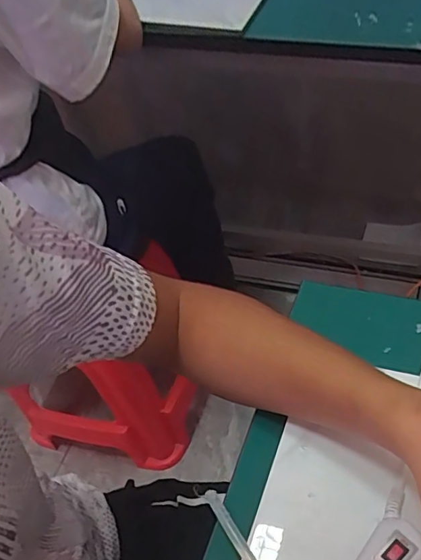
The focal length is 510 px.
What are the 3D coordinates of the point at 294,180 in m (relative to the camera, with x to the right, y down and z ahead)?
(0.271, -0.273, 1.661)

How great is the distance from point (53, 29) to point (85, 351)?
0.462m

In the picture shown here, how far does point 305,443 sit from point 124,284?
16.2cm

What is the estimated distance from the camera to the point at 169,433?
1162mm

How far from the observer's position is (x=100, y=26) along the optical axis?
73.9cm

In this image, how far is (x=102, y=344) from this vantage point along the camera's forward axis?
1.114 ft

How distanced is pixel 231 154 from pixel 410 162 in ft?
2.094

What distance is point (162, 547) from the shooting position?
47.7cm

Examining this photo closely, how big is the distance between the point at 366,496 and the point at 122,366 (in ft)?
2.327

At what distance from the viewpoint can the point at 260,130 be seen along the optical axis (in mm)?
1572

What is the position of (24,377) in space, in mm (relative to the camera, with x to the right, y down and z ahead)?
(-109, 64, 322)

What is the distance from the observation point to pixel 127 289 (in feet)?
1.132

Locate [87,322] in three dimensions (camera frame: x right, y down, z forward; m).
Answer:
(-0.071, 0.031, 0.326)

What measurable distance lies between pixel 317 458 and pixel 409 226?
133.2cm

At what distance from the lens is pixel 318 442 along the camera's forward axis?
0.341 m

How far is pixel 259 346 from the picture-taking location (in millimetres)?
345

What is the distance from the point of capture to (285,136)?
4.980ft
